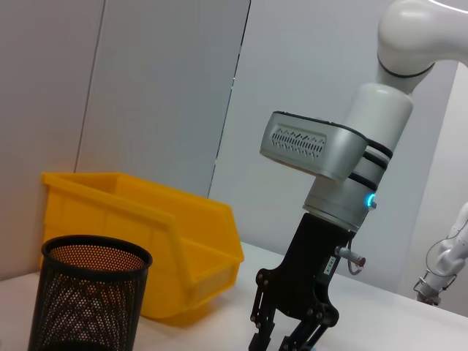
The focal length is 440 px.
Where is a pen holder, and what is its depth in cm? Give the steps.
Location: (88, 300)
Edge pixels: (37, 289), (141, 304)
Size in pixels = √((141 - 37)² + (304 - 289)²) = 105 px
True size ≈ 7.6 cm
Depth = focal length × true size / size in pixels = 440 × 7.6 / 105 = 31.8 cm
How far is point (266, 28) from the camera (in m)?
0.888
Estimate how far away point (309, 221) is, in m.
0.415
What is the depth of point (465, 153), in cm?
232.4
